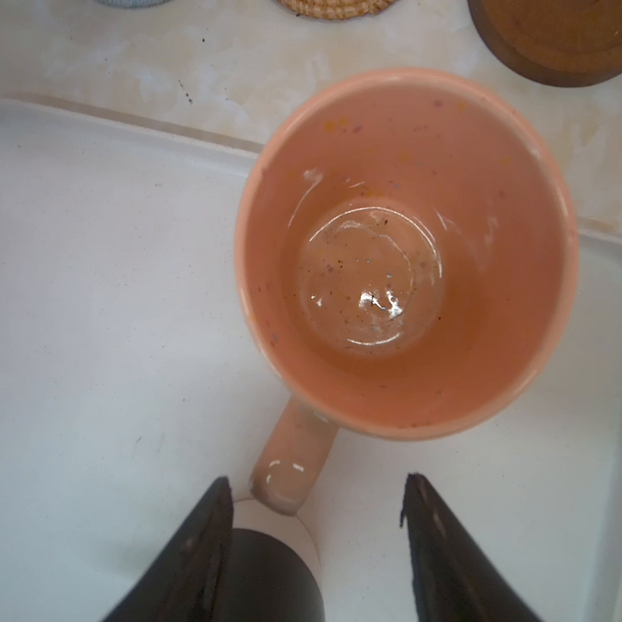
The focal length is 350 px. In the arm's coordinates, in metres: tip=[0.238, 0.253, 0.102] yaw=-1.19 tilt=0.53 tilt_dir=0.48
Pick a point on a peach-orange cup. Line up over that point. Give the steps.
Peach-orange cup: at (401, 253)
Going straight down, the gripper lands at: (325, 417)
Offset right in the image ≈ 0.037 m
Offset up in the image ≈ 0.079 m
Image right, in the arm's axes = (cos(yaw), sin(yaw)) = (cos(-1.19), sin(-1.19)) = (0.372, -0.928)
Image up, in the arm's axes = (-sin(yaw), cos(yaw)) = (0.928, 0.372)
Move = offset right * image right + offset up * image up = 0.037 * (0.372, -0.928) + 0.079 * (0.928, 0.372) = (0.087, -0.005) m
New position = tip + move = (0.238, 0.253) + (0.087, -0.005) = (0.325, 0.248) m
Length of the move = sqrt(0.087^2 + (-0.005)^2) = 0.087 m
Lined up to begin with (within 0.02 m)? 0.087 >= 0.02, so no
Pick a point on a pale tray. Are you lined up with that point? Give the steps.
Pale tray: at (31, 324)
Going straight down, the gripper lands at: (325, 417)
Offset right in the image ≈ -0.162 m
Offset up in the image ≈ 0.043 m
Image right, in the arm's axes = (cos(yaw), sin(yaw)) = (cos(-1.19), sin(-1.19)) = (0.372, -0.928)
Image up, in the arm's axes = (-sin(yaw), cos(yaw)) = (0.928, 0.372)
Move = offset right * image right + offset up * image up = -0.162 * (0.372, -0.928) + 0.043 * (0.928, 0.372) = (-0.020, 0.166) m
New position = tip + move = (0.238, 0.253) + (-0.020, 0.166) = (0.218, 0.419) m
Length of the move = sqrt((-0.020)^2 + 0.166^2) = 0.167 m
Lined up (within 0.02 m)? 0.167 >= 0.02, so no
